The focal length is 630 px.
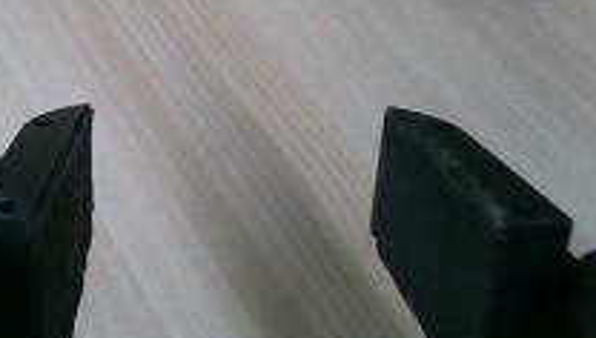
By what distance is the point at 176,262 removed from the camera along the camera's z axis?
0.473 ft

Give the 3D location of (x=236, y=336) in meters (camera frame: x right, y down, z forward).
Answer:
(-0.014, 0.037, 0.142)

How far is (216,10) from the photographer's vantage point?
0.154m

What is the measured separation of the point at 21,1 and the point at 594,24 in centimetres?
14.0

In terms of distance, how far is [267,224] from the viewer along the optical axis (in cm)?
14.6

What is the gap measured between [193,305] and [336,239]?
35 mm

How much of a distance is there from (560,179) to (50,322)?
0.113 meters

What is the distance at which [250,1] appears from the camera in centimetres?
15.4

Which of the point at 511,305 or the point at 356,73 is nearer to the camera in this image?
the point at 511,305

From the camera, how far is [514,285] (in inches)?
3.04

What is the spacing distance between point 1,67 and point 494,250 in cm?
13.0

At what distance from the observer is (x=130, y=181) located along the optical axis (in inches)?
5.80

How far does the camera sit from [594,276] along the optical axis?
74mm

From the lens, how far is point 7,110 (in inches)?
5.91

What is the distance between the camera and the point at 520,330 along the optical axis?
8.0cm

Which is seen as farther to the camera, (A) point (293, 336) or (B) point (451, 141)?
(A) point (293, 336)

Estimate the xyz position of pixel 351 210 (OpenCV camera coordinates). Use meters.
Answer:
(0.011, 0.009, 0.146)

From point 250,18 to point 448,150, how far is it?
0.260 feet

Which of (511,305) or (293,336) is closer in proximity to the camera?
(511,305)

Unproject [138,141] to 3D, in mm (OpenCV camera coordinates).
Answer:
(-39, -6, 149)

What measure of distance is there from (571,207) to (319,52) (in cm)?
6.3
